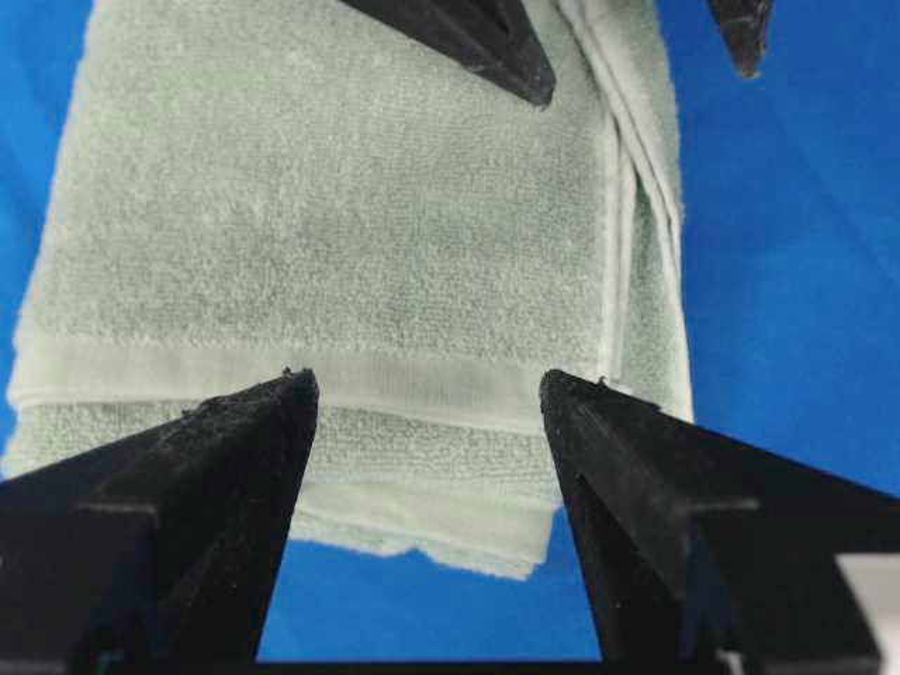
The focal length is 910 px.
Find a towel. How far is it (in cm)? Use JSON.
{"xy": [288, 189], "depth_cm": 29.5}
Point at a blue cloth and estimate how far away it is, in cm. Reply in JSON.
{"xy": [792, 151], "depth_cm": 34.5}
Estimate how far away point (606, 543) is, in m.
0.126
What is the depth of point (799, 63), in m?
0.353
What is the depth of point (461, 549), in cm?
29.6
